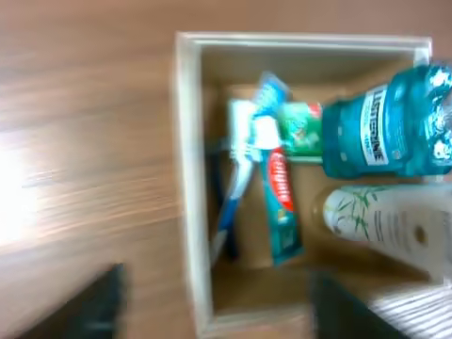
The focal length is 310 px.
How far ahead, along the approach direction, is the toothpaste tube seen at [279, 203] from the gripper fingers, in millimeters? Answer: 166 millimeters
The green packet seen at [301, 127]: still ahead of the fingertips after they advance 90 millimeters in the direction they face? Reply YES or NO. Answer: YES
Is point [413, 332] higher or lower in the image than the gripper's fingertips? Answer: lower
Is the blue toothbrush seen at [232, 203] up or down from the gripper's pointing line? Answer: down
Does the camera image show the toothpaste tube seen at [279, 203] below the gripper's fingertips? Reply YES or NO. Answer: NO
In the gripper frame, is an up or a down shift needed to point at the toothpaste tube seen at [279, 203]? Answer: down
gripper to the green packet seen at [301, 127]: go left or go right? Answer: right
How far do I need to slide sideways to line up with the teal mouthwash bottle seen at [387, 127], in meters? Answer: right by 0.122 meters
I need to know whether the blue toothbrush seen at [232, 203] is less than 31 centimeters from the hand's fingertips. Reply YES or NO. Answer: YES
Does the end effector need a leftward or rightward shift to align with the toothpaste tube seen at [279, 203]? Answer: right
